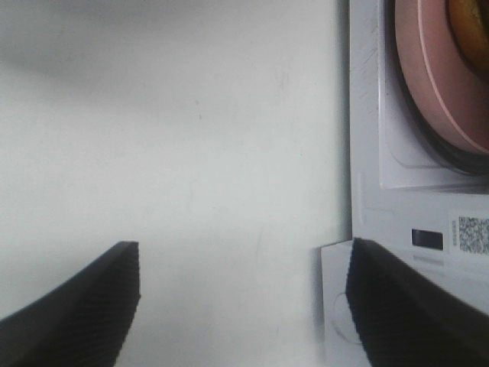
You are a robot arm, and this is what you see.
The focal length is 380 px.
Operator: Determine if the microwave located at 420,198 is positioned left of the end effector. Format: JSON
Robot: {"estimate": false}
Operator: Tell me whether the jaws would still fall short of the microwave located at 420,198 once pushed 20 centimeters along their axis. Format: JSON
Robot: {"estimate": false}
